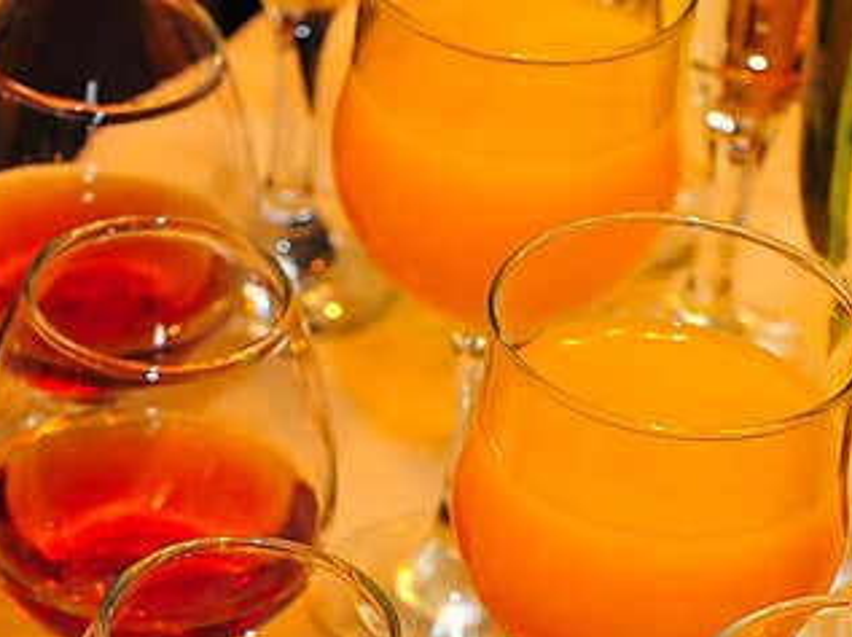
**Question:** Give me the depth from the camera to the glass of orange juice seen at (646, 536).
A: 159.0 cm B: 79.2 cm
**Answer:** B

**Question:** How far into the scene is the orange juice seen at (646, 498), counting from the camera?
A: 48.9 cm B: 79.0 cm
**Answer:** B

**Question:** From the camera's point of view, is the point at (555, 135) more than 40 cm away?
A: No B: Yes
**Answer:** B

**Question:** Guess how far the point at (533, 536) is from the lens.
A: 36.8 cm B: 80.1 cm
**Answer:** B

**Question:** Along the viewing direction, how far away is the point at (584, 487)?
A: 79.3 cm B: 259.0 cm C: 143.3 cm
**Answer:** A

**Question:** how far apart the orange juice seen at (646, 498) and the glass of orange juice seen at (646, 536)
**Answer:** 0.7 cm

